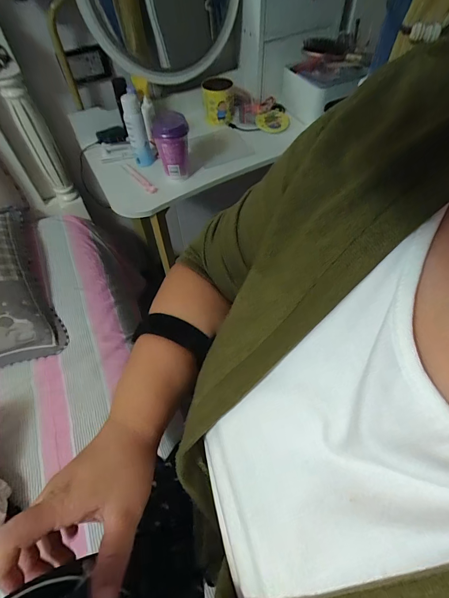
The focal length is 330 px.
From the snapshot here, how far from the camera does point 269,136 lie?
0.93 m

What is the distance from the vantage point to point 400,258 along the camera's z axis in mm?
161

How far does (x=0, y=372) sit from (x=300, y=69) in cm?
109.4

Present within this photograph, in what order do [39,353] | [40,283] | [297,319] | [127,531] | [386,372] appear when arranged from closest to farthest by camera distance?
[386,372]
[297,319]
[127,531]
[39,353]
[40,283]

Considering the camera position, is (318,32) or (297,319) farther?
(318,32)

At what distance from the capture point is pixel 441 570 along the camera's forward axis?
12.9 centimetres

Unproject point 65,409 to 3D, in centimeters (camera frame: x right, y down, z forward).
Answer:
(-33.9, 23.4, 71.1)

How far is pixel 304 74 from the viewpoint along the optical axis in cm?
91.8

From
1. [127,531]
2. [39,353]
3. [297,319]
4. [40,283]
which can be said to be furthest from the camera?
[40,283]

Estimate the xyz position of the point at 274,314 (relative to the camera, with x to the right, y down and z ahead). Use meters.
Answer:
(0.033, 0.010, 0.219)

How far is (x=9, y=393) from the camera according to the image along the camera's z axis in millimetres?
737

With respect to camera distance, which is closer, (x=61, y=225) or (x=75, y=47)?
(x=75, y=47)

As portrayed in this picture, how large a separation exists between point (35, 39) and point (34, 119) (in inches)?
6.42

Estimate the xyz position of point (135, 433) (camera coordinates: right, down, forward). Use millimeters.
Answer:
(-69, 105, 262)

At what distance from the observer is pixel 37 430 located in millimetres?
687

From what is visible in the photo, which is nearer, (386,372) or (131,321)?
(386,372)

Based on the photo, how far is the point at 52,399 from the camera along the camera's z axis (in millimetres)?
722

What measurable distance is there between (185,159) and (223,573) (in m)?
0.78

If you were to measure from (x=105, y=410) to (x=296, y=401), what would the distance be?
2.054 feet

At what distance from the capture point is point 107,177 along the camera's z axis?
826 mm

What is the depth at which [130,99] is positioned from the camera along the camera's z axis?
744mm

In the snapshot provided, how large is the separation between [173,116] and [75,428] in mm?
683

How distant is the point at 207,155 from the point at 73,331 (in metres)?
0.56
